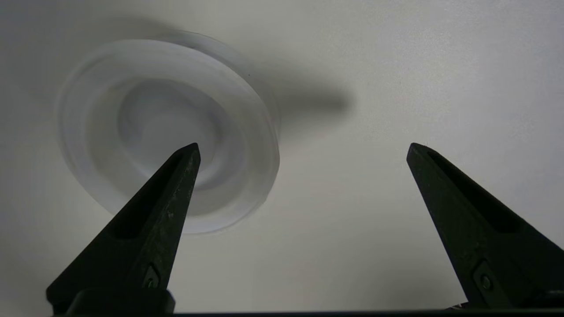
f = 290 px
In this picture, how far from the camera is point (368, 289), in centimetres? 24.8
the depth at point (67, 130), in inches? 5.5
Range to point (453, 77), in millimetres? 155
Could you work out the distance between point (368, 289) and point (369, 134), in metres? 0.152
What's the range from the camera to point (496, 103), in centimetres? 16.2
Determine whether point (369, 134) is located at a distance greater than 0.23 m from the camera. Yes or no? No.
